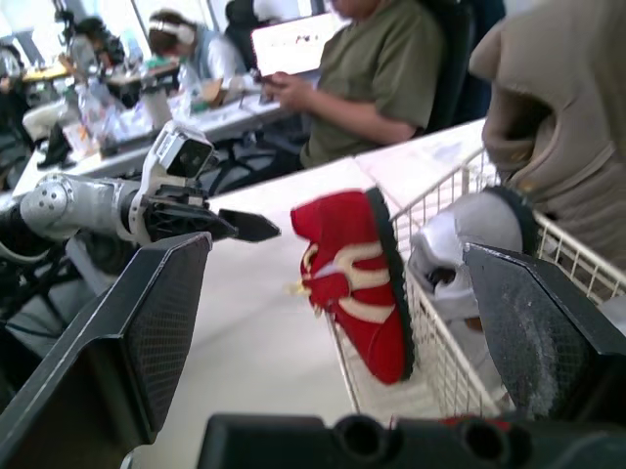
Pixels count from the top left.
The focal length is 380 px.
Question: How long is the red shoe in reality? Roughly is fine.
Answer: At its longest, the red shoe measures roughly 125 mm.

Question: What depth would a depth sensor at the camera report for the red shoe? Roughly is fine.
Answer: Measured from the camera, the red shoe is 254 mm away.

Question: Find the true width of the red shoe. Roughly is fine.
Answer: The red shoe is approximately 65 mm in width.

